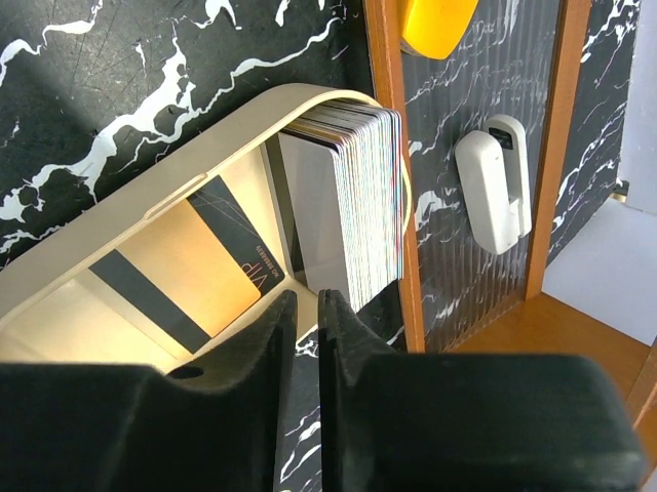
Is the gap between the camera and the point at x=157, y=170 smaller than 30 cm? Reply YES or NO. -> YES.
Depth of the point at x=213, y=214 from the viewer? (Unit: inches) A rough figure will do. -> 7
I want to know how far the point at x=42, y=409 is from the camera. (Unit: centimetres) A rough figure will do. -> 4
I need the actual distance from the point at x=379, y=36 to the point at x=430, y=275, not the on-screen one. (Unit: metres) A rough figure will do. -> 0.20
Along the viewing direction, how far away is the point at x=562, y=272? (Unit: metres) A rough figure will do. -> 0.50
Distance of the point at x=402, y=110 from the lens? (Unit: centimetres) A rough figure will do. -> 21
